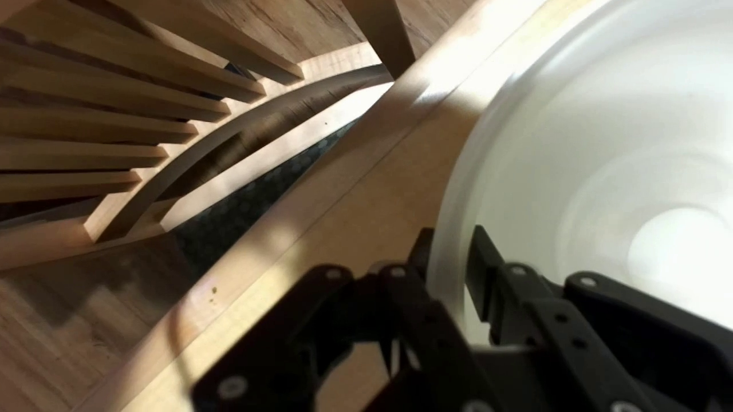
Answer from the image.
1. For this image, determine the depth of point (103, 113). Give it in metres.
About 0.345 metres
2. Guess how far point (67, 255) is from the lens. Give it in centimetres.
About 49.2 centimetres
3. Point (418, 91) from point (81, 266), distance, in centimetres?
About 132.3 centimetres
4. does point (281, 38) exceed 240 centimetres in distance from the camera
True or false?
False
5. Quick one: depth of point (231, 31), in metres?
About 0.299 metres
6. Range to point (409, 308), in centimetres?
About 10.4 centimetres
